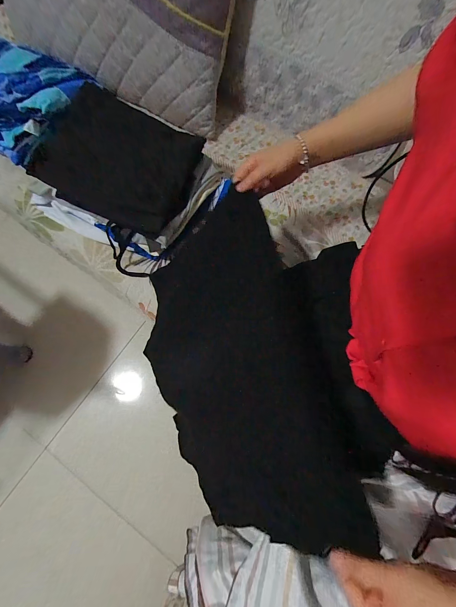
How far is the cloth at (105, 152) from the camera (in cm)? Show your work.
Edge pixels: (48, 128), (188, 199)
True size: about 32.9 cm
Apparent size = sqrt((188 - 48)^2 + (199 - 128)^2) = 157 px
Focal length: about 260 px
Distance from the camera = focal length * true size / apparent size = 260 * 32.9 / 157 = 54.5 cm
